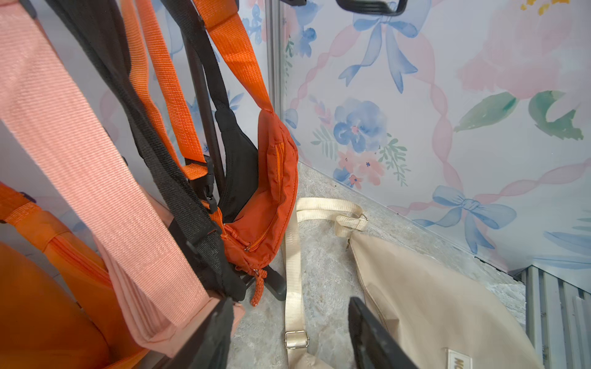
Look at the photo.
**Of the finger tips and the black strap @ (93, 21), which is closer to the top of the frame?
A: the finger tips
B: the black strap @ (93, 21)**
B

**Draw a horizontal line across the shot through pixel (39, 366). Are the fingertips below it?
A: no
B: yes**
A

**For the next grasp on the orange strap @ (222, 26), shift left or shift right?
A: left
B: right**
A

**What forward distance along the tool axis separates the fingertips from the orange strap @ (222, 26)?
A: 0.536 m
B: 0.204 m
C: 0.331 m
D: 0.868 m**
B

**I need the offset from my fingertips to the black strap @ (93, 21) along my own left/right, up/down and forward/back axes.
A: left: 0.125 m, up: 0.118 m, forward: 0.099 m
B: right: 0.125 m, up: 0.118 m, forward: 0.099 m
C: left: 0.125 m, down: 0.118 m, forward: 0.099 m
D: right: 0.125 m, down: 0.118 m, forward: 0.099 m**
A

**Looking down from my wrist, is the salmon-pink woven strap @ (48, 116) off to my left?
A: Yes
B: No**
A

